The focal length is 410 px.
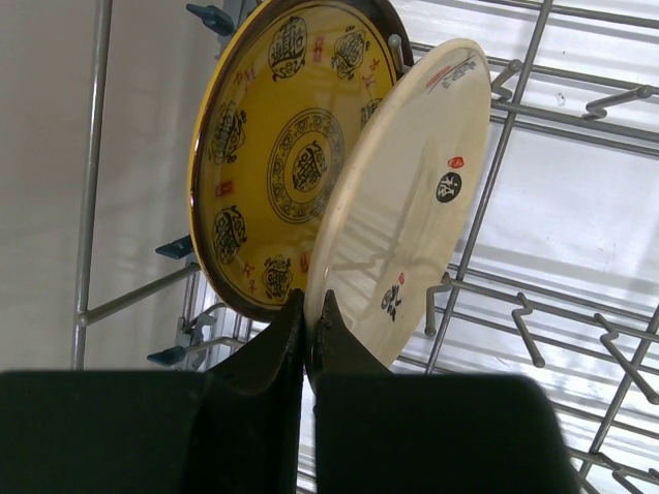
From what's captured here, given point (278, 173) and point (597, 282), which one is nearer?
point (278, 173)

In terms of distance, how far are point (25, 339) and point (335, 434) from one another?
0.902ft

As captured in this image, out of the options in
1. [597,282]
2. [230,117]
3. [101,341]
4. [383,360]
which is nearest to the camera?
[230,117]

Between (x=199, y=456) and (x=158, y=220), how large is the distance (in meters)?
0.279

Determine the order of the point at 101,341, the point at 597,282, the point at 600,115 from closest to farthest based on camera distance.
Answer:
1. the point at 600,115
2. the point at 597,282
3. the point at 101,341

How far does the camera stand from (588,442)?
271mm

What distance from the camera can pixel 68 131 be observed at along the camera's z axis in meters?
0.228

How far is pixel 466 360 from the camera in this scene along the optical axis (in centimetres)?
27.3

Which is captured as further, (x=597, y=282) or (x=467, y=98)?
(x=597, y=282)

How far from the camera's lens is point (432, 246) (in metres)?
0.226

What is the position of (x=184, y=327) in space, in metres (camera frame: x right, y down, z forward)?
(-0.086, 0.047, 0.239)

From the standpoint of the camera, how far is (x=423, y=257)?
0.221 metres

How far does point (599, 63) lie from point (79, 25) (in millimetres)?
288

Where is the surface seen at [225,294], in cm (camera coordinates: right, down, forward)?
(-4.1, 1.8, 15.8)

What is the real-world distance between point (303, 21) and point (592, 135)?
0.596ft

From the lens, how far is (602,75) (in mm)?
226

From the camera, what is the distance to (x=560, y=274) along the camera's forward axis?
0.827 ft

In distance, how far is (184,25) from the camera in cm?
25.2

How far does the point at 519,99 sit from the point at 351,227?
14.7 centimetres

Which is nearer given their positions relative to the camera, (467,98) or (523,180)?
(467,98)

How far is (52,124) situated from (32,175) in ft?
0.097

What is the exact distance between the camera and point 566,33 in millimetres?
224

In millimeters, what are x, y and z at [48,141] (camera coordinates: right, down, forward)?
(-153, -58, 219)
